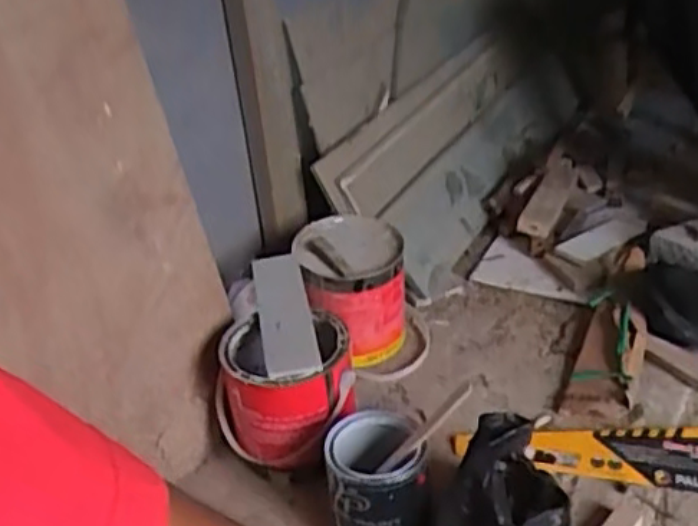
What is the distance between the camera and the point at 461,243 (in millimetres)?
1449

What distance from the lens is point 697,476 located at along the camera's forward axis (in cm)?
93.3

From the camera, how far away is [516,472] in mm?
892

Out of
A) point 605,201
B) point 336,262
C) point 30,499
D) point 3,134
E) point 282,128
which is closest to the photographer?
point 30,499

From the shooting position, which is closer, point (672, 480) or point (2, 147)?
point (2, 147)

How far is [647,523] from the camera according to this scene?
89.0 cm

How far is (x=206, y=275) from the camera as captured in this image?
1.02 m

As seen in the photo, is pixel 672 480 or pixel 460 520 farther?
pixel 672 480

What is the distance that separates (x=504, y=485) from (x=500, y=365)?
289mm

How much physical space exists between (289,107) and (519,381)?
503 mm

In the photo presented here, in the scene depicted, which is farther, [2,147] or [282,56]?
[282,56]

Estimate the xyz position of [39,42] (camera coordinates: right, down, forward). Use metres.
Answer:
(-0.284, -0.202, 0.777)

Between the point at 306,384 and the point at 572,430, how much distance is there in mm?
348

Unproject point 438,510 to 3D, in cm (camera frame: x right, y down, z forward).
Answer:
(8.9, 24.6, 82.1)

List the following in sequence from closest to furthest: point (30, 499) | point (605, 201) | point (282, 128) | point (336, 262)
1. point (30, 499)
2. point (336, 262)
3. point (282, 128)
4. point (605, 201)

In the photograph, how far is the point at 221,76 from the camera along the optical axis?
3.747 feet

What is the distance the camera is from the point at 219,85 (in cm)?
114.8

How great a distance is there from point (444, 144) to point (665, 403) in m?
0.75

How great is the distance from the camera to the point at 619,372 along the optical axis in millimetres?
1071

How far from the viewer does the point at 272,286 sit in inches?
41.35

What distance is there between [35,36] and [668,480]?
80.7 cm

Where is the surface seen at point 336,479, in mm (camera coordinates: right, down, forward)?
(-12, 217, 835)

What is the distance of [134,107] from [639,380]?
71.6 cm
